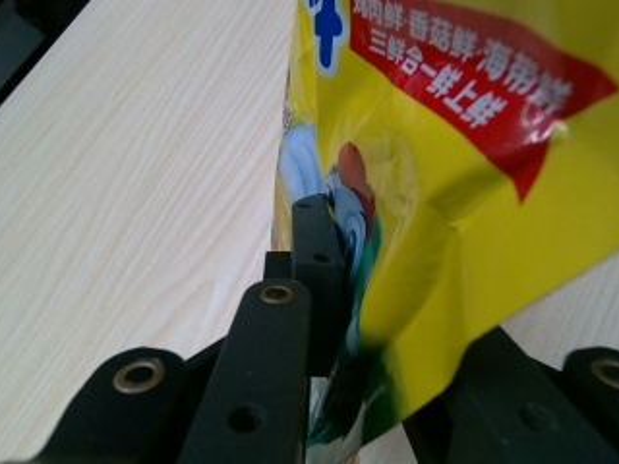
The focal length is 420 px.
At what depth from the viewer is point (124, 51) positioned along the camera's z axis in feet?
1.213

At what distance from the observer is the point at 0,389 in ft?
0.805

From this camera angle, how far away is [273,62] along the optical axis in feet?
0.923

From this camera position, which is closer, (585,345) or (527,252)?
(527,252)

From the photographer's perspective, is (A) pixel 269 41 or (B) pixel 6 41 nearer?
(A) pixel 269 41

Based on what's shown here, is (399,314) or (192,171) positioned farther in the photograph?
(192,171)

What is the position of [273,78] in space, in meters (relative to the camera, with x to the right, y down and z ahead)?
(-0.023, -0.100, 0.274)

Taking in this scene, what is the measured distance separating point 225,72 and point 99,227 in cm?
13.8

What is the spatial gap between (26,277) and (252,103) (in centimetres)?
19.4

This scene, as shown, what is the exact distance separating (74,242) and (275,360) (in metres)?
0.266

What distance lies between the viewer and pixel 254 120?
10.37 inches

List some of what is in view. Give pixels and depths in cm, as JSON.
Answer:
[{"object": "yellow seasoning pouch", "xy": [476, 194], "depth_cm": 5.7}]

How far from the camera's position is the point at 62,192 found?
1.018 ft

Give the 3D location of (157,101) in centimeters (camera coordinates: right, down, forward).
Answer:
(-11.5, -9.8, 31.5)

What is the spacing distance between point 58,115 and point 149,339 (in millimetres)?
255

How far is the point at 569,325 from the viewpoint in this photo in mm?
151

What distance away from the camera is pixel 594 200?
4.4 centimetres

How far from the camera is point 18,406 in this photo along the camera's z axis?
23.5 centimetres
